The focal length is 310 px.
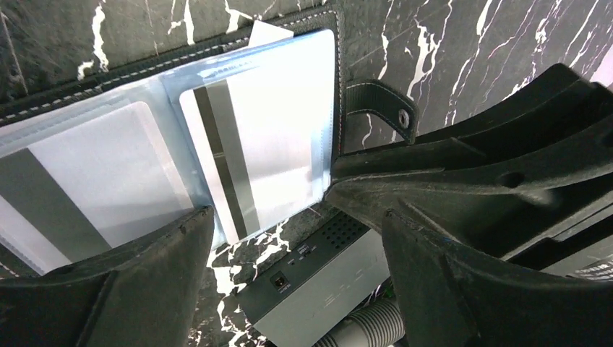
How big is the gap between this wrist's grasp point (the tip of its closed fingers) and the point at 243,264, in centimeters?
6.8

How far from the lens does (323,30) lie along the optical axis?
138mm

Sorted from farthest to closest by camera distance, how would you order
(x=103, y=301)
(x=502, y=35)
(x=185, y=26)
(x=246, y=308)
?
(x=502, y=35) > (x=246, y=308) > (x=185, y=26) > (x=103, y=301)

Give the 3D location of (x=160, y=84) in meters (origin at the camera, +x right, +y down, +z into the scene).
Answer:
(-0.048, -0.031, 0.106)

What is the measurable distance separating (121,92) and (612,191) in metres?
0.17

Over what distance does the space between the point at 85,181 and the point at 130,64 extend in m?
0.04

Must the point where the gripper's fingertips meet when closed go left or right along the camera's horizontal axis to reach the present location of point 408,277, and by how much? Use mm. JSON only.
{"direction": "right", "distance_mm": 41}

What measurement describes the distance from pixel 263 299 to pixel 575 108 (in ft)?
0.62

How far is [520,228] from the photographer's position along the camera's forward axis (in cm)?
13.5

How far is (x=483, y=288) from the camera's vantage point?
0.218ft

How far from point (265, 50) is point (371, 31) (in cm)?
6.4

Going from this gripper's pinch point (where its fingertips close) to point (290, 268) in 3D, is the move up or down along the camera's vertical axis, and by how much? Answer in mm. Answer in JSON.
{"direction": "down", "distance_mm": 44}

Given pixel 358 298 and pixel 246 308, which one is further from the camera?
pixel 358 298

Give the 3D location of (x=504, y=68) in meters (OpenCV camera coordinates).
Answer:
(0.173, -0.092, 0.262)

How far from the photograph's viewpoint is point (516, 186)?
12.1 cm

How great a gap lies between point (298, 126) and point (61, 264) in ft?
0.37

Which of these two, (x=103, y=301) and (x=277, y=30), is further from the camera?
(x=277, y=30)

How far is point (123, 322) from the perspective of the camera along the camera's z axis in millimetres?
75

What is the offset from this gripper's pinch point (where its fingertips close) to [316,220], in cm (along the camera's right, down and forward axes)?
(1.3, 1.2, 6.7)

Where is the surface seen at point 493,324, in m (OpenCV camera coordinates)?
(0.040, 0.031, 0.064)

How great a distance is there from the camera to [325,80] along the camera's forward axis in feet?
0.47

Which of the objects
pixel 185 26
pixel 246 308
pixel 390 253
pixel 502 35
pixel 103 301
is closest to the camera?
pixel 103 301

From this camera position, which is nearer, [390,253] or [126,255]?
[126,255]

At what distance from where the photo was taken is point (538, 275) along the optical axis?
72mm

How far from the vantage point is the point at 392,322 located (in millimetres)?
339

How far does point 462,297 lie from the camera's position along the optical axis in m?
0.08

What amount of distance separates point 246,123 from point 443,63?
0.492 ft
